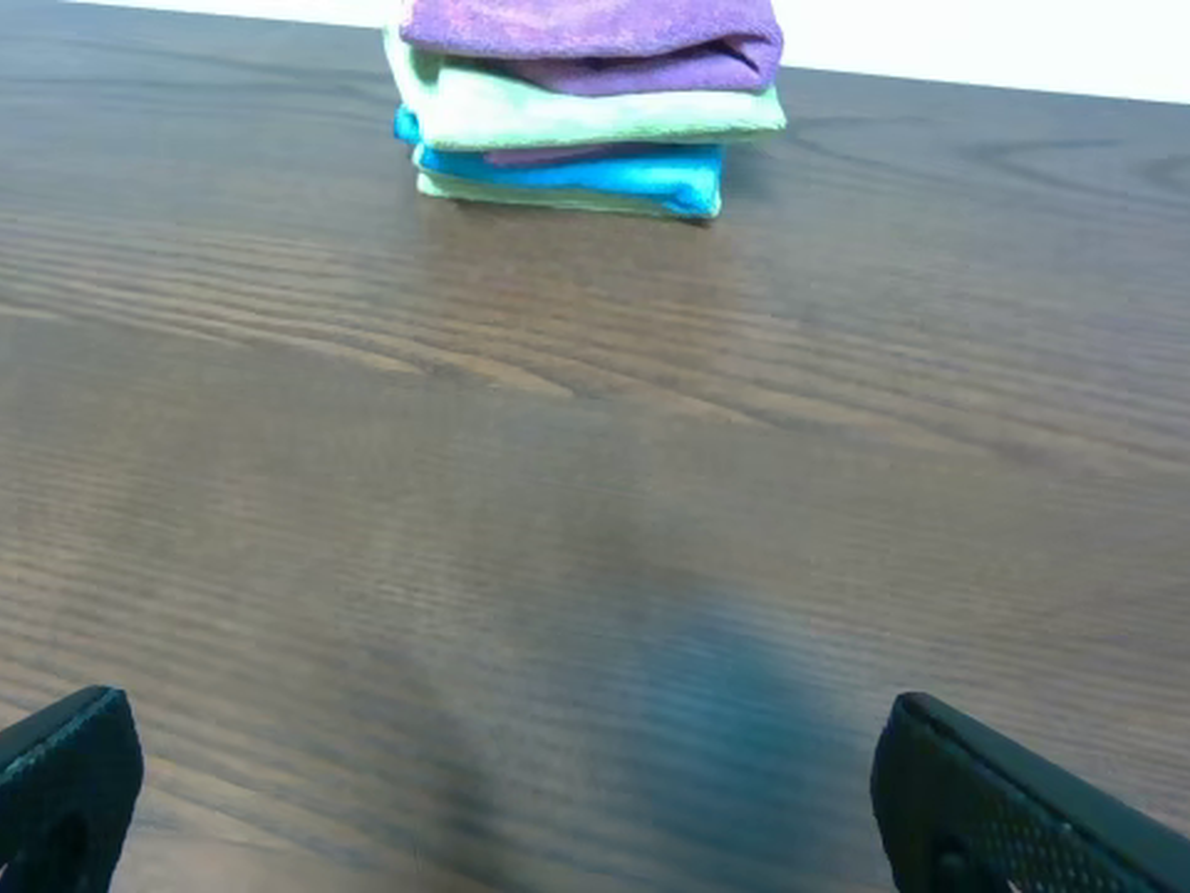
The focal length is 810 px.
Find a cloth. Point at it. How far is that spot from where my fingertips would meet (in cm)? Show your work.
Where the fingertips would meet: at (491, 733), depth: about 9.5 cm
Cloth: at (484, 112), depth: about 34.5 cm
Forward = object depth - fingertip depth = 34.5 - 9.5 = 25.0 cm
Right of the fingertips: about -0.6 cm
Down from the fingertips: about -17.8 cm
Distance = sqrt(forward^2 + right^2 + down^2) = sqrt(25.0^2 + (-0.6)^2 + (-17.8)^2) = 30.7 cm
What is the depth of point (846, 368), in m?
0.331
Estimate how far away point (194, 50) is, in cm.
54.8
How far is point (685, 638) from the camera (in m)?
0.246
